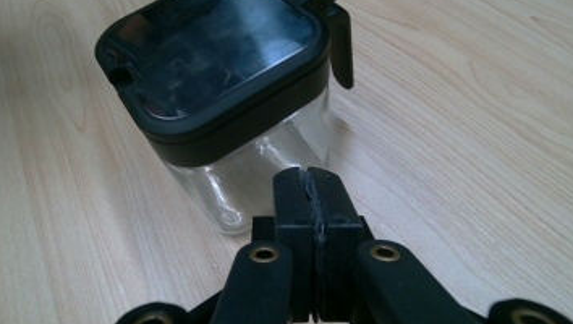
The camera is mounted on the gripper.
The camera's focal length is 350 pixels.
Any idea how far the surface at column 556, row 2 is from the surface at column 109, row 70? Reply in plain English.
Just about 291 millimeters.
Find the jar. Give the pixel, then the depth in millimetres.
column 216, row 51, 120 millimeters
